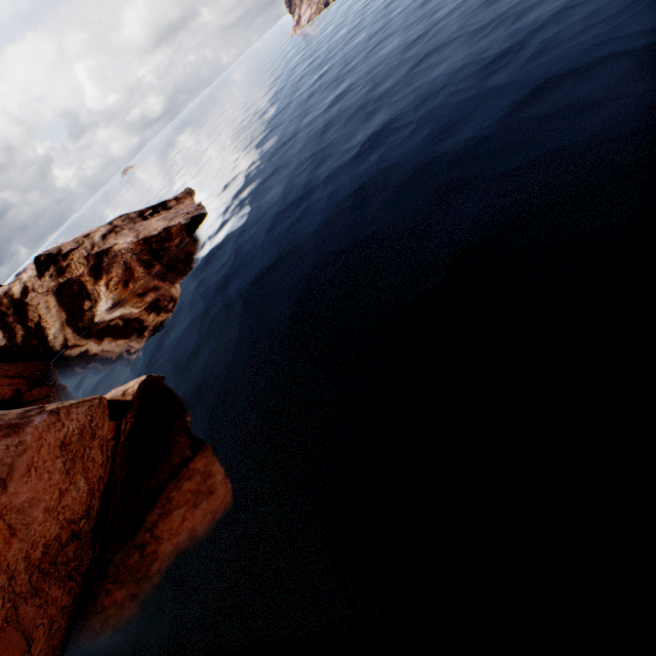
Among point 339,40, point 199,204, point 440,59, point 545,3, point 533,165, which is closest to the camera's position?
point 533,165

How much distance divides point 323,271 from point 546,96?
645 inches

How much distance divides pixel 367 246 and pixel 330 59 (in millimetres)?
61802

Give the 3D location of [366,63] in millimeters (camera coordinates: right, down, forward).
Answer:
(5391, -37159, 46000)

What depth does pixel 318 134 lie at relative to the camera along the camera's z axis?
38938mm

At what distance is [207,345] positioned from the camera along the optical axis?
2408 centimetres

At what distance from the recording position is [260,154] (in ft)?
161

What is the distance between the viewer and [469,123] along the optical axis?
72.0ft

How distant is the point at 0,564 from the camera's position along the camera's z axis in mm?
13719

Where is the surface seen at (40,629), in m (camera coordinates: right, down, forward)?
(-12.50, 13.12, 14.26)

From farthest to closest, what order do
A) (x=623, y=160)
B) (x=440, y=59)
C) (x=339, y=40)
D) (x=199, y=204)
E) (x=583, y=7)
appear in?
1. (x=339, y=40)
2. (x=199, y=204)
3. (x=440, y=59)
4. (x=583, y=7)
5. (x=623, y=160)

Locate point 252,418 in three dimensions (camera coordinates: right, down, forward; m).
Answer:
(-3.89, 4.69, 16.95)

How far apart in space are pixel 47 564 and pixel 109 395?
32.3 ft

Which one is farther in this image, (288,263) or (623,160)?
(288,263)

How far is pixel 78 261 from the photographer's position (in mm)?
43156

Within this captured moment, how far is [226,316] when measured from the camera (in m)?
25.2

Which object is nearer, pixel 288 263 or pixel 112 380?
pixel 288 263

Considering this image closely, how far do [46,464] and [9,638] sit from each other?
258 inches

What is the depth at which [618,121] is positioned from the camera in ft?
49.3

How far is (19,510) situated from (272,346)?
1333 cm

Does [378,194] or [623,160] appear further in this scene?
[378,194]

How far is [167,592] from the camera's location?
13695 millimetres

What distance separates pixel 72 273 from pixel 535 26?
54979mm
